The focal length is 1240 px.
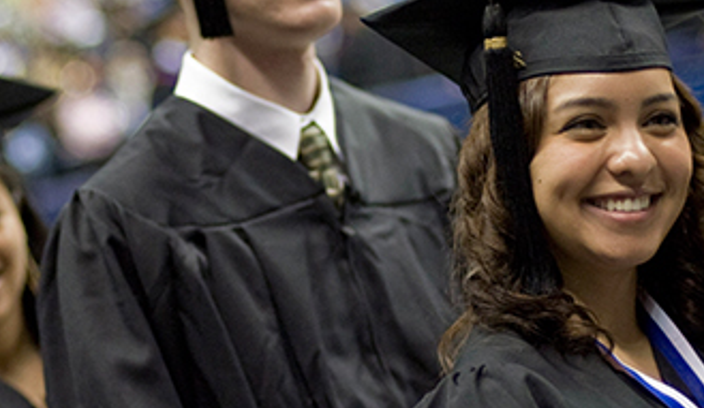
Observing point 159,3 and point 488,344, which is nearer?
point 488,344

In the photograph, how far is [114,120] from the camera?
1160cm

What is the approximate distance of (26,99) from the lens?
9.54 ft

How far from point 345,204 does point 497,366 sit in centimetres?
76

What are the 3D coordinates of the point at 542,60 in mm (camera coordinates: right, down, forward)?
(252, -191, 1675)

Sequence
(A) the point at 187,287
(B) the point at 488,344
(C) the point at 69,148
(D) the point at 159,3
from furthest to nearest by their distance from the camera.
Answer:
(D) the point at 159,3 → (C) the point at 69,148 → (A) the point at 187,287 → (B) the point at 488,344

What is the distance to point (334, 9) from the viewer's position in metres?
2.23

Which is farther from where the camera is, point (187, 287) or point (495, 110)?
point (187, 287)

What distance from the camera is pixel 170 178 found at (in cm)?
220

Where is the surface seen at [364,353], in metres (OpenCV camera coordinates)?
(0.02, 0.26, 2.16)

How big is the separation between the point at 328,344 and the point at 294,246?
0.60ft

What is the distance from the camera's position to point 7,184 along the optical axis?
2.71 m

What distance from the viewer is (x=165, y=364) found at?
2088mm

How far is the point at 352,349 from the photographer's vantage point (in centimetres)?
215

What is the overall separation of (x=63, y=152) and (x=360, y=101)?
8691mm

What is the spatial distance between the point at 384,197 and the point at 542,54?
71 cm

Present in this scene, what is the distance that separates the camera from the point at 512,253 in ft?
5.49

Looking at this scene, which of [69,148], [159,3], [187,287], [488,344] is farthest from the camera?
[159,3]

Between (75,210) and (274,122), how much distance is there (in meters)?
0.39

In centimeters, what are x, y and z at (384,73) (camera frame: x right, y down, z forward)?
(26, -108, 1024)

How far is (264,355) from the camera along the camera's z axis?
6.84 feet

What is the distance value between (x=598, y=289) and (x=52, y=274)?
99cm

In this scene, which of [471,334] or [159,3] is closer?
[471,334]
